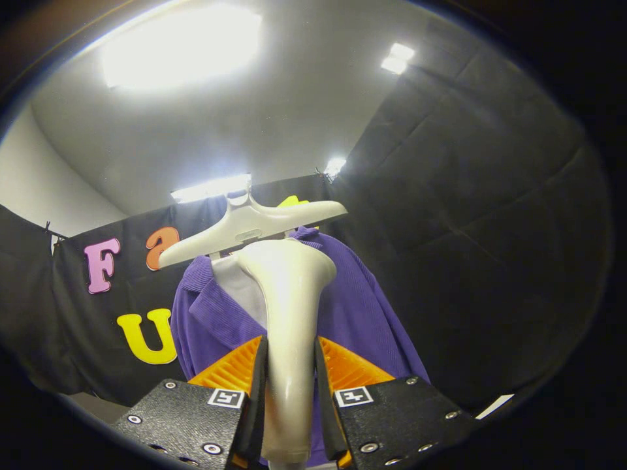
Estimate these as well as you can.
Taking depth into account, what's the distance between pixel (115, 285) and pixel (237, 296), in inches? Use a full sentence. The estimated distance from pixel (237, 296) to pixel (115, 285) is 35.1 inches.
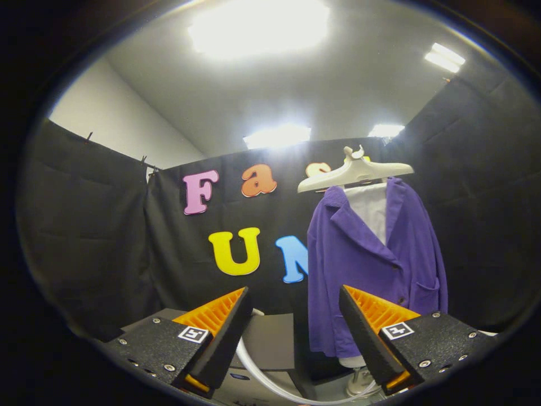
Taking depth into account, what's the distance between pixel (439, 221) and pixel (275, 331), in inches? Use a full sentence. The estimated distance from pixel (275, 331) to pixel (439, 221) is 39.9 inches.
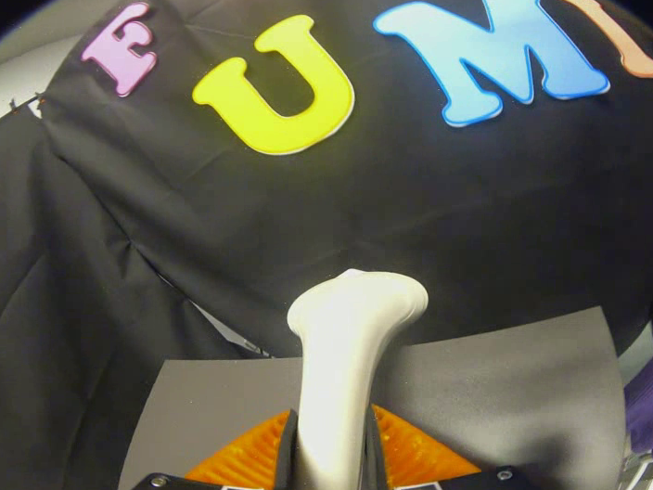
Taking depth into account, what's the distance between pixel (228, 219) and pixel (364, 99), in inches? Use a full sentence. The estimated distance from pixel (364, 99) to pixel (228, 219) is 17.4 inches.
